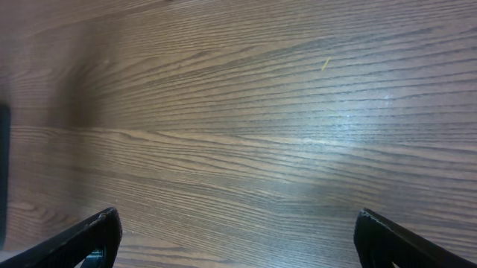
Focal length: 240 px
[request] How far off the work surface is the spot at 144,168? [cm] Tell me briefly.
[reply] It's 0.0 centimetres up.
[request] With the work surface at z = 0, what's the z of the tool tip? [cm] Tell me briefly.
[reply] I'd estimate 20.5 centimetres.
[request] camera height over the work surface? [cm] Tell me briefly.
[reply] The camera is at 29.4 centimetres.
